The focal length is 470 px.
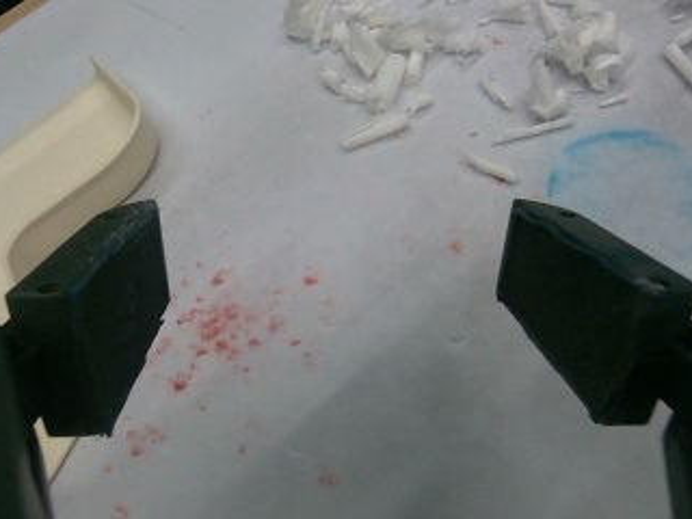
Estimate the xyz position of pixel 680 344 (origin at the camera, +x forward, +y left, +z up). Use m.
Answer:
(0.074, -0.050, -0.013)

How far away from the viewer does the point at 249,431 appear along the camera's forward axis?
0.414 feet

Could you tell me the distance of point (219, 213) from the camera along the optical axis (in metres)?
0.17

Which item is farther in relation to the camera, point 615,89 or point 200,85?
point 200,85

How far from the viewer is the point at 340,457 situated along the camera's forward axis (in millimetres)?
118

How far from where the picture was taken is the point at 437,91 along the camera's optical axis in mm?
183

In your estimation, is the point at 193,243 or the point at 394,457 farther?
the point at 193,243

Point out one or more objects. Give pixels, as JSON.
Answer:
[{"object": "faint blue ring", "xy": [645, 184]}]

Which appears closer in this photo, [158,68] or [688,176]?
[688,176]

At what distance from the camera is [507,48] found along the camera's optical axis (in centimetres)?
18.8

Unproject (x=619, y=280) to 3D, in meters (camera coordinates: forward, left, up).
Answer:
(0.075, -0.042, -0.003)

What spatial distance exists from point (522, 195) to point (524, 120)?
0.109ft

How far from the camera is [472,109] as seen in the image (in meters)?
0.17

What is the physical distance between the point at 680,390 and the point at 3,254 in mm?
191

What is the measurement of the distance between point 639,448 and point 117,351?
4.39 inches

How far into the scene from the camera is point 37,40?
0.29 meters

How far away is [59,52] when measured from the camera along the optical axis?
276 mm

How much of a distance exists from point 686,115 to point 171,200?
178 millimetres
